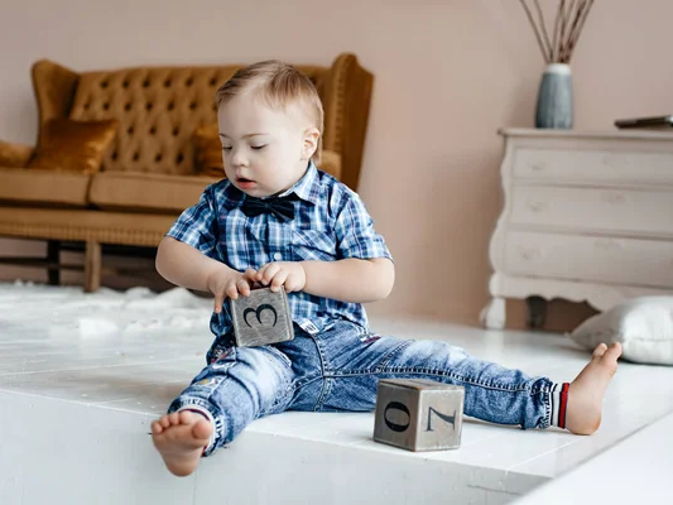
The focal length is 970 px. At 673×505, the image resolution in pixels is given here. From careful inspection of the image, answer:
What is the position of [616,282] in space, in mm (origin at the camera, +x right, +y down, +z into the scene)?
(1026, 109, 3574)

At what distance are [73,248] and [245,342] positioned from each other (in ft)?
13.1

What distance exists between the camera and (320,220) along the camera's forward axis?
153cm

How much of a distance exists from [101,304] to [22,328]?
88 centimetres

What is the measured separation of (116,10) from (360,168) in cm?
174

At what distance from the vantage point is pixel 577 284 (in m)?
3.63

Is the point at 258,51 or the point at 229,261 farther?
the point at 258,51

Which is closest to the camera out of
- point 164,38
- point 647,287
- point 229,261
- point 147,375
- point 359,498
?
point 359,498

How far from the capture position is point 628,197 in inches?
140

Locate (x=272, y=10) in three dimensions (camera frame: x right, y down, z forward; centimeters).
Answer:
(-32, -121, 485)

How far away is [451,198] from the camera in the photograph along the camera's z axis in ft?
14.5

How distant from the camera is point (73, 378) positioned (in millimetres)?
1687

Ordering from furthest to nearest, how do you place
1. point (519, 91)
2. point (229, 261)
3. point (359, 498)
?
point (519, 91) > point (229, 261) > point (359, 498)

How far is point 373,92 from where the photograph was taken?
4.59m

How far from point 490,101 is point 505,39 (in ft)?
0.90

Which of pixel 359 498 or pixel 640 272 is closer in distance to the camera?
pixel 359 498

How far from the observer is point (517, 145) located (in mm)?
3744

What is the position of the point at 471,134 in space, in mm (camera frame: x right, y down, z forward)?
(606, -529, 4370)

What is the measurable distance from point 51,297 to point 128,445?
2.51 m

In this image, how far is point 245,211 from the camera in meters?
1.52

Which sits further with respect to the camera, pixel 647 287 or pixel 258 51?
pixel 258 51

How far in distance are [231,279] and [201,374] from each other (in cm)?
15

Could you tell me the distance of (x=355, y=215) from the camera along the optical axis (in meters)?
1.54
